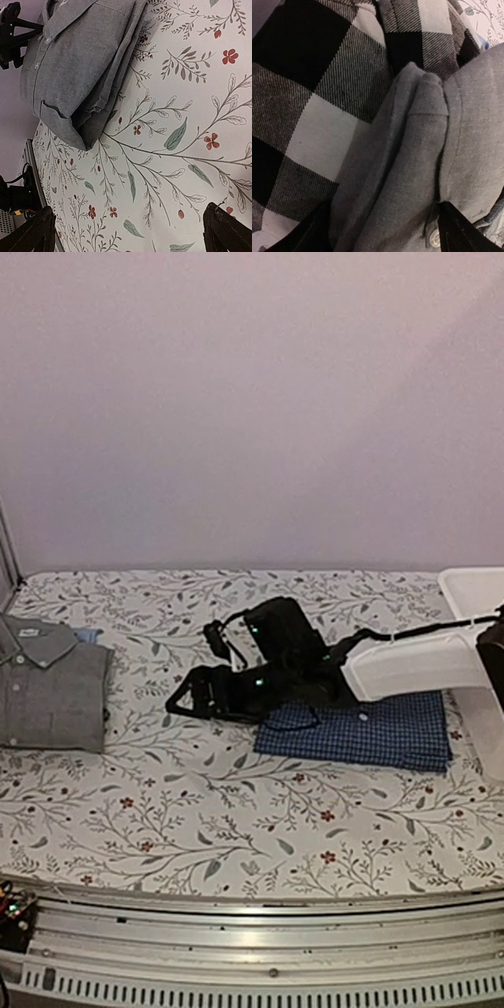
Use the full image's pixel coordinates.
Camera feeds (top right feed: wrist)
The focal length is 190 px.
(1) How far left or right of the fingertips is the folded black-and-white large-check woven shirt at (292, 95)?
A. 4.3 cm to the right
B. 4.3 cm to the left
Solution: B
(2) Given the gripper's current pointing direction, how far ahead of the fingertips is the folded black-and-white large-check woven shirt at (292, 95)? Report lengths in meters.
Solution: 0.014 m.
